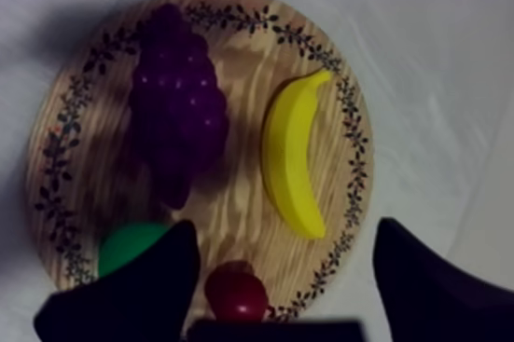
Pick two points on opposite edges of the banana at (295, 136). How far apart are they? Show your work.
Real size ≈ 12.4 cm
Edges: (292, 230), (297, 78)
Size in the image = √((297 - 292)² + (230 - 78)²) = 152 px
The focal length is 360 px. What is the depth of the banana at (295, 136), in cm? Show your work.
Distance = focal length × real size / size in the image = 360 × 12.4 / 152 = 29.4 cm
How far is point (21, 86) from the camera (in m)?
0.18
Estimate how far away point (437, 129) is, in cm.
44.5
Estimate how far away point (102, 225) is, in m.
0.22
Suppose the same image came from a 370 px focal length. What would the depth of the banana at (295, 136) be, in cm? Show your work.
Distance = focal length × real size / size in the image = 370 × 12.4 / 152 = 30.2 cm
